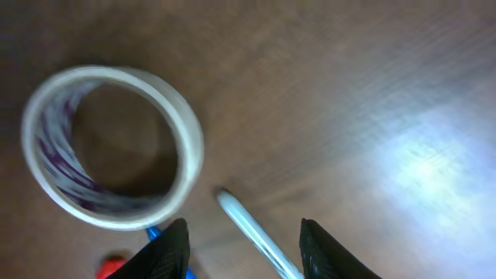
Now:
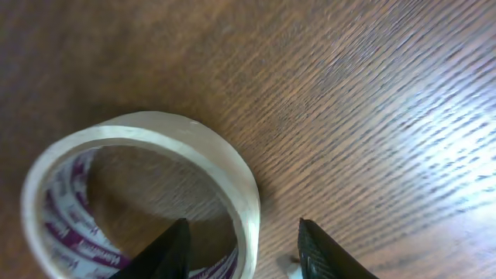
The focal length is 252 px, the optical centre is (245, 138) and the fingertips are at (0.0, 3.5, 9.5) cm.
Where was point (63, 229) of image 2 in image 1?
[52, 150]
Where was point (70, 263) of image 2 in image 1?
[53, 173]
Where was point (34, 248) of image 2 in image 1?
[28, 158]
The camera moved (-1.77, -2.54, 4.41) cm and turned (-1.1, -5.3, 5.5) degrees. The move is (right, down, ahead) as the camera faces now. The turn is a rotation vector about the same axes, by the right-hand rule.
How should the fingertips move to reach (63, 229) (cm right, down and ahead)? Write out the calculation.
Same point in image 1: (52, 150)
Lens distortion: small
Corrected for the turn = (52, 150) rotated by (1.1, 5.3, -5.5) degrees = (88, 161)
Disparity in y = 161 - 229 = -68 px
Pixels from centre = 161 - 138 = 23 px
Depth = (focal length · move down - pixels from centre · move ahead) / disparity = (252 · (-2.54) - 23 · 4.41) / (-68) = (-640.08 - 101.43) / (-68) = -741.51 / (-68) = 10.9 cm
Right of the camera = (x - centre x) · depth / focal length = (63 - 245) · 10.9 / 252 = -7.9 cm
Down from the camera = (y - centre y) · depth / focal length = (229 - 138) · 10.9 / 252 = 3.9 cm
From the fingertips = (right, down, depth) - fingertips = (-7.9, 3.9, 10.9) - (0.0, 3.5, 9.5) = (-7.9, 0.4, 1.4) cm
Between the fingers? no
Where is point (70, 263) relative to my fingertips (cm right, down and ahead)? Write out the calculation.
Same point in image 1: (53, 173)
Lens distortion: small
Corrected for the turn = (53, 173) rotated by (1.1, 5.3, -5.5) degrees = (92, 182)
Disparity in y = 182 - 263 = -81 px
Pixels from centre = 182 - 138 = 44 px
Depth = (focal length · move down - pixels from centre · move ahead) / disparity = (252 · (-2.54) - 44 · 4.41) / (-81) = (-640.08 - 194.04) / (-81) = -834.12 / (-81) = 10.3 cm
Right of the camera ≈ -7.3 cm
Down from the camera ≈ 5.2 cm
From the fingertips = (right, down, depth) - fingertips = (-7.3, 5.2, 10.3) - (0.0, 3.5, 9.5) = (-7.3, 1.7, 0.8) cm
Between the fingers? no
